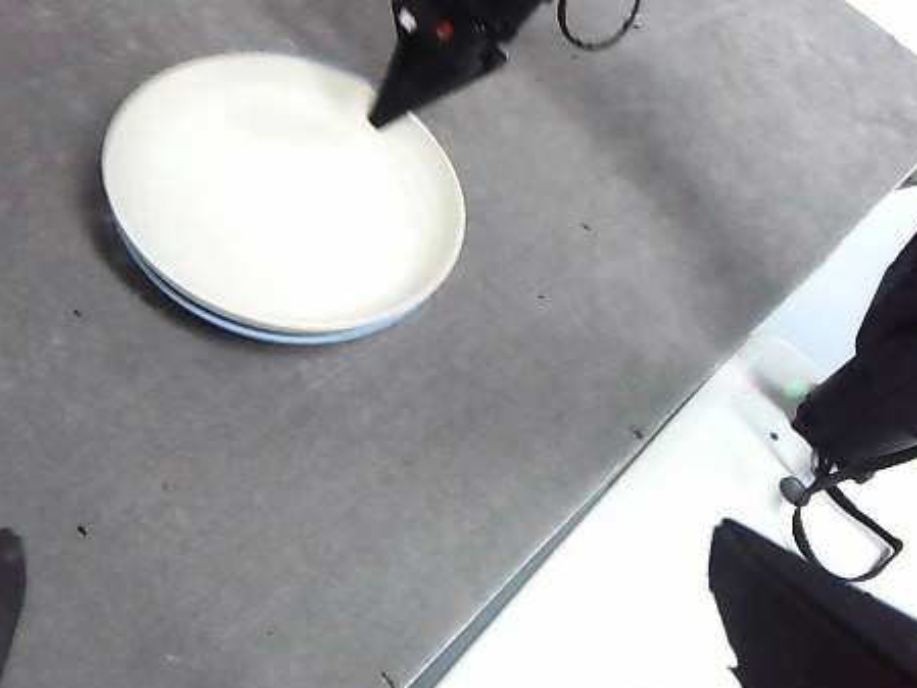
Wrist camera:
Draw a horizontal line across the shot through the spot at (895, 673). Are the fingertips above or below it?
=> above
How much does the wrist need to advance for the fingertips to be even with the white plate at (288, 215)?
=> approx. 438 mm
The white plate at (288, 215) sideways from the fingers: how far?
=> 50 mm left
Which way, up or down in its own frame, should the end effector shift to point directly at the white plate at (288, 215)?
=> down
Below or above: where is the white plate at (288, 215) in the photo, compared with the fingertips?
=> above
